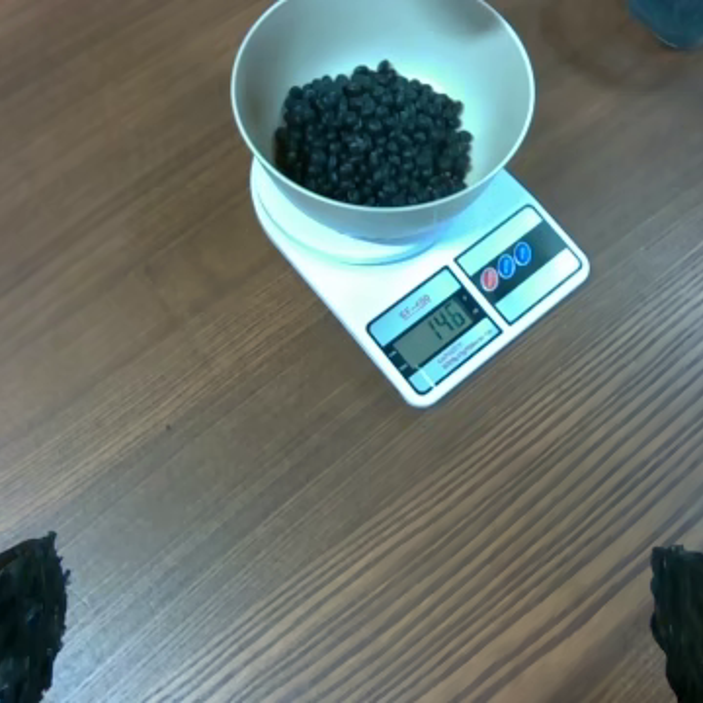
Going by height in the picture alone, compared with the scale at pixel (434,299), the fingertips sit lower.
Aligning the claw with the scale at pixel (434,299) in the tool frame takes 0.038 metres to the right and 0.071 metres down.
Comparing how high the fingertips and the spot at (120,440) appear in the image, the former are lower.
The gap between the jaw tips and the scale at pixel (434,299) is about 0.308 metres.
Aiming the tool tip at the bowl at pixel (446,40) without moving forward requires 0.046 metres to the right and 0.074 metres up.
